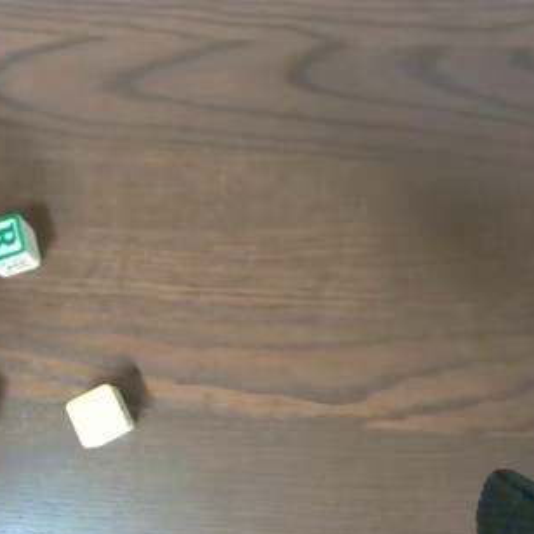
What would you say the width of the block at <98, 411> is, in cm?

Approx. 3 centimeters

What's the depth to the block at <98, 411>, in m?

Approx. 0.35 meters

